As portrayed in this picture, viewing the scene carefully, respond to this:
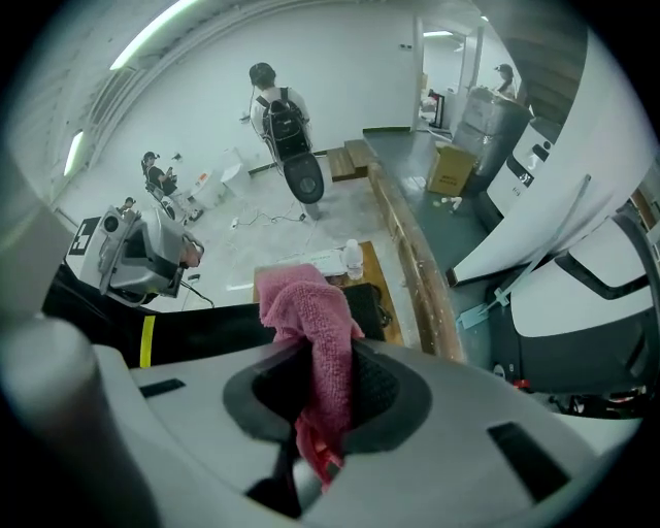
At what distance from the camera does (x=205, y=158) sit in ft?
7.099

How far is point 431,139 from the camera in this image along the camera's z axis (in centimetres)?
202.0

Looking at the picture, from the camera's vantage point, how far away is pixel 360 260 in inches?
20.47

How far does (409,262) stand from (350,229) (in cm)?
77.3

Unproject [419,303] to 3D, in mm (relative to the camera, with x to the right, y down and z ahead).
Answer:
(711, 327, 1092)

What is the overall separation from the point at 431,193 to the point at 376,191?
642 millimetres

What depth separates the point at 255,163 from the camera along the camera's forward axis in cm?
255.7

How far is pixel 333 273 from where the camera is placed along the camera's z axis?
2.099ft

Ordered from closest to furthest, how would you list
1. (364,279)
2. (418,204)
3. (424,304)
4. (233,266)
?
(364,279), (424,304), (418,204), (233,266)

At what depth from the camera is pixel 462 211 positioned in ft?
4.054

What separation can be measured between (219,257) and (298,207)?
1.295 metres

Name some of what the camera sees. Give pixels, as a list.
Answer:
- cloth [309,314]

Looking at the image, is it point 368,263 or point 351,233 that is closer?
point 368,263

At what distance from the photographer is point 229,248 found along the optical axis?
1938mm

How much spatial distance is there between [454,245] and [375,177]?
1.178m

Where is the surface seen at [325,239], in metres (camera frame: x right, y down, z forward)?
(-0.028, -0.246, 1.722)

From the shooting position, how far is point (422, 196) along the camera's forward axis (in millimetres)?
1423
